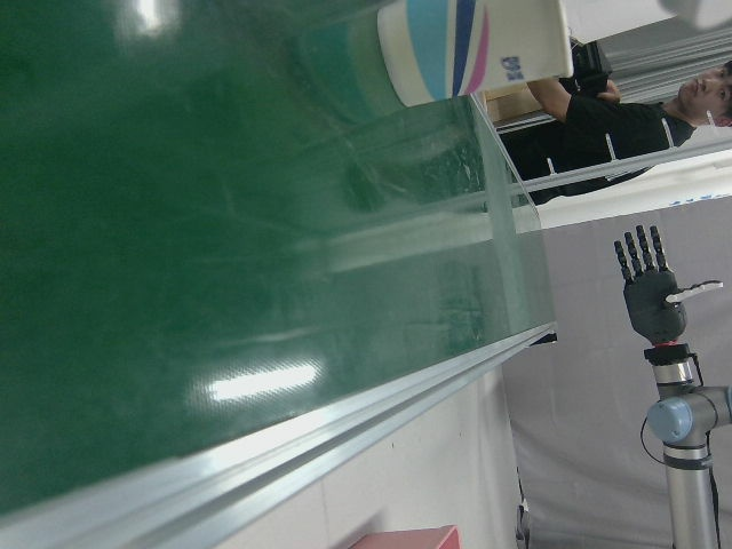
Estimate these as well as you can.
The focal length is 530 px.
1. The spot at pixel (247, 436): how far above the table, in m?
0.000
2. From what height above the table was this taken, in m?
0.075
